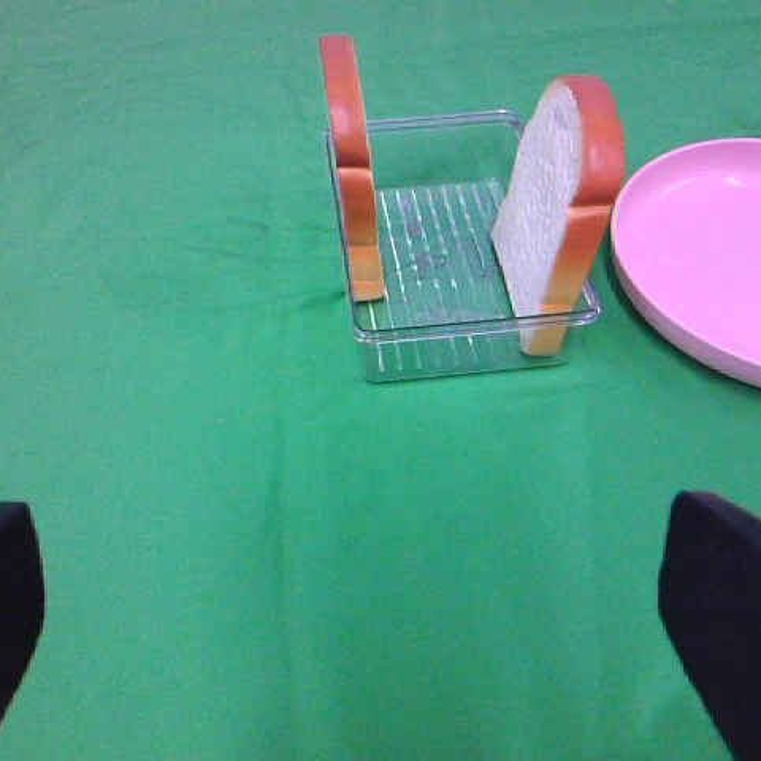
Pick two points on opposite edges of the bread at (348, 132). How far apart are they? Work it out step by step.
True size: about 15.1 cm
Edges: (336, 36), (370, 298)
Apparent size = sqrt((370 - 336)^2 + (298 - 36)^2) = 264 px
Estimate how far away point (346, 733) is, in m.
0.330
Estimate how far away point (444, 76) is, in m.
0.649
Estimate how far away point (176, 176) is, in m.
0.572
